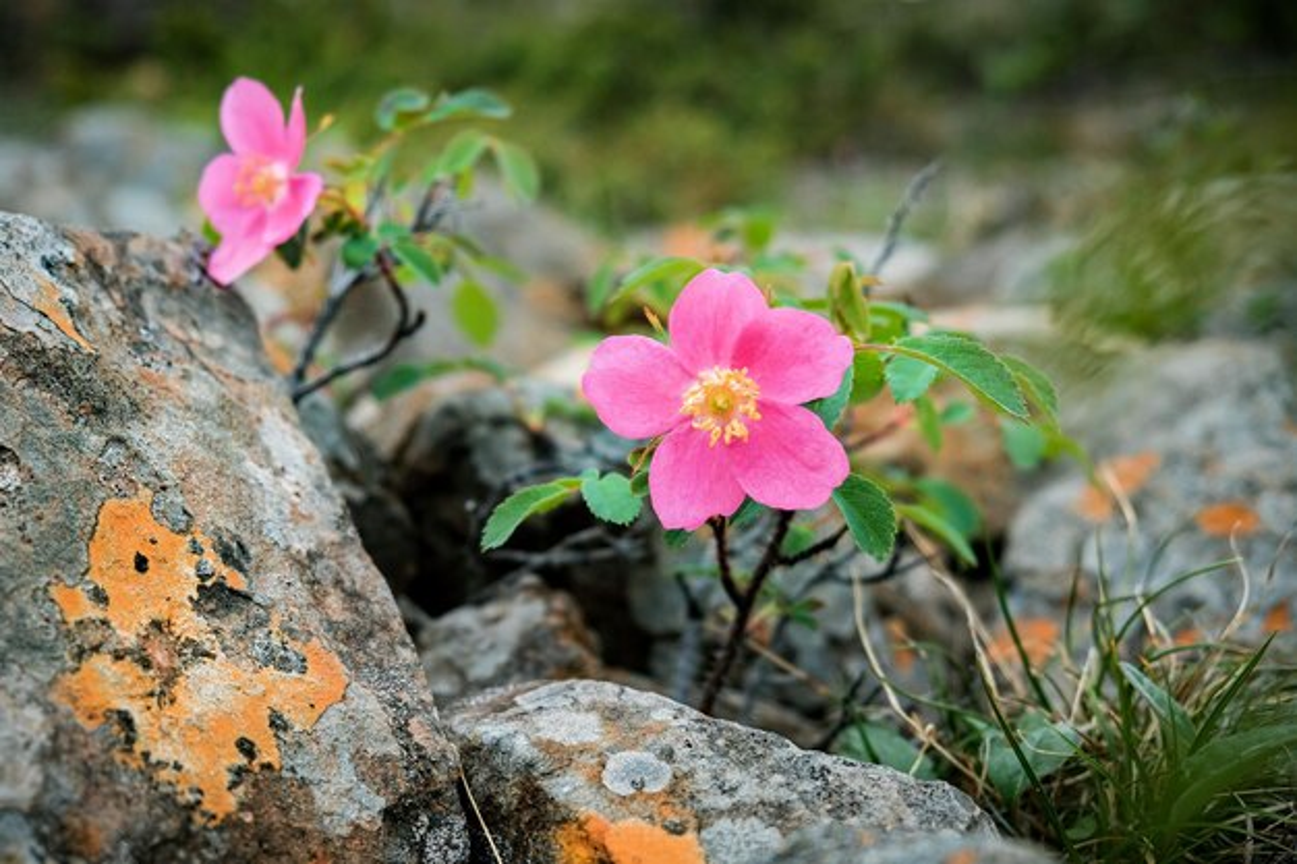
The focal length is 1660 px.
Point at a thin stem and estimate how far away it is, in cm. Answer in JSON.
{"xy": [742, 616], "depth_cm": 35.9}
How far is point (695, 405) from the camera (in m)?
0.317
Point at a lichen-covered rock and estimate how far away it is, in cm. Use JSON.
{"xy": [504, 641], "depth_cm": 40.2}
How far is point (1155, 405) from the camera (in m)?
0.534
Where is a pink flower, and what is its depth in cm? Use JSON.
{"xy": [726, 402], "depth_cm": 31.6}
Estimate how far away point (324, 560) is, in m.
0.335
